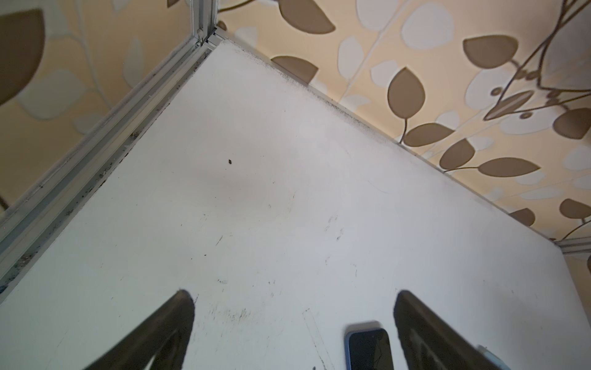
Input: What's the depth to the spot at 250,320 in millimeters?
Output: approximately 246mm
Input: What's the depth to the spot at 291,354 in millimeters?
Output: approximately 250mm
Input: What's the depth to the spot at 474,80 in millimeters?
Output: approximately 389mm
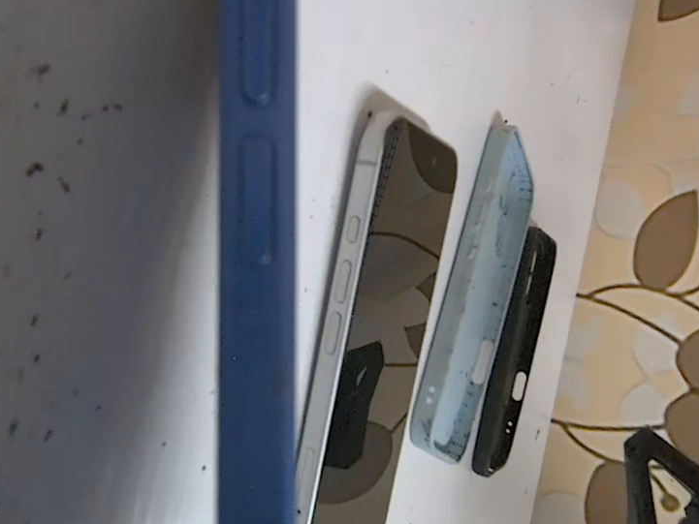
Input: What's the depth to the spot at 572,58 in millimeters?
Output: approximately 481mm
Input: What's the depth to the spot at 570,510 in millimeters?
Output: approximately 794mm
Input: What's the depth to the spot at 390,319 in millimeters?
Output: approximately 215mm
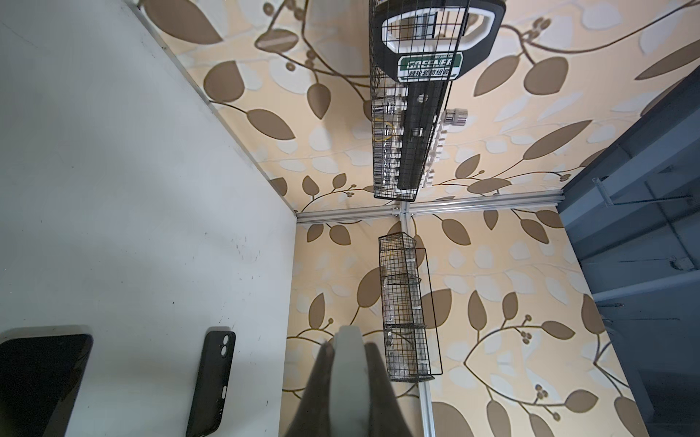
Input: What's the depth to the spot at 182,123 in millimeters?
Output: approximately 415mm
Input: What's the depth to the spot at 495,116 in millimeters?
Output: approximately 561mm
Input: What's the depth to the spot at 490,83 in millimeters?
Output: approximately 488mm
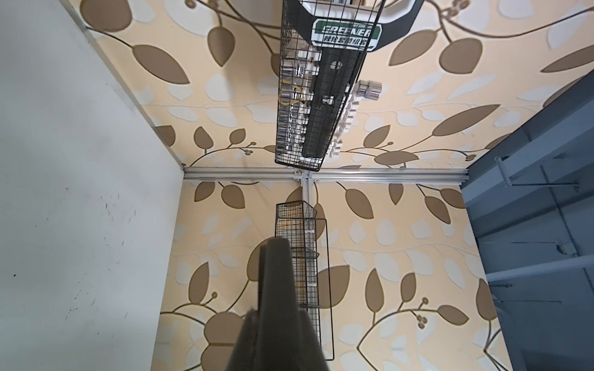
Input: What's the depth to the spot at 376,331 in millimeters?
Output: approximately 783mm
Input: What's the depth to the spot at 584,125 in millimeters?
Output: approximately 1981mm
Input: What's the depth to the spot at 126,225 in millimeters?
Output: approximately 544mm
